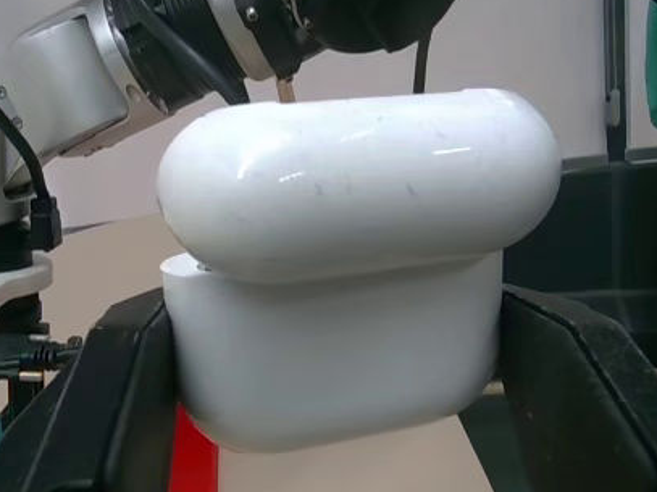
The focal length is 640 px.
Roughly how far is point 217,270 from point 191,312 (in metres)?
0.010

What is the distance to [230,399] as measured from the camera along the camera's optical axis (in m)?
0.085

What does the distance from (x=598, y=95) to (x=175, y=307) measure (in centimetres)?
120.0

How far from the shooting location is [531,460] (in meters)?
0.083

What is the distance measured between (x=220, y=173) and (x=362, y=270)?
22 millimetres

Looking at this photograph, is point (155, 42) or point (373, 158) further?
point (155, 42)

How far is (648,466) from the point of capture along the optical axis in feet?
0.201

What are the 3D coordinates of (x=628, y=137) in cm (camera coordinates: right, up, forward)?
(53.1, 19.1, 116.4)

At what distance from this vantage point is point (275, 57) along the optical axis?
0.262m

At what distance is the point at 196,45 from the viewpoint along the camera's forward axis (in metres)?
0.255

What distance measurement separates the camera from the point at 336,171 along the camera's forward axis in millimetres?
72

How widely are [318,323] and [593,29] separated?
1.173 metres

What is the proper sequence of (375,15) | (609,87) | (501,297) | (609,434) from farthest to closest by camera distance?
(609,87), (375,15), (501,297), (609,434)

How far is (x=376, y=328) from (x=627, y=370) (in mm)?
31

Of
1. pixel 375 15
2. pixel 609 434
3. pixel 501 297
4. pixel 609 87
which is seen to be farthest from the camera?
pixel 609 87

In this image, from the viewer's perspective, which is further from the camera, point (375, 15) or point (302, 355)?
point (375, 15)

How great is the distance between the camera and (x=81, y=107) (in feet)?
0.843

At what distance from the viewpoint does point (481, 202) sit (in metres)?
0.077

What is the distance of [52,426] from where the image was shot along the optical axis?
61 mm

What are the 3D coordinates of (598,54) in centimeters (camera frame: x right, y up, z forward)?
(45.7, 32.7, 111.9)

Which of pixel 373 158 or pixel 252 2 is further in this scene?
pixel 252 2

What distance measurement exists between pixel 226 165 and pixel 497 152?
3.2cm

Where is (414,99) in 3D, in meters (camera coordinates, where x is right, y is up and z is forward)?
(0.010, 0.018, 0.079)
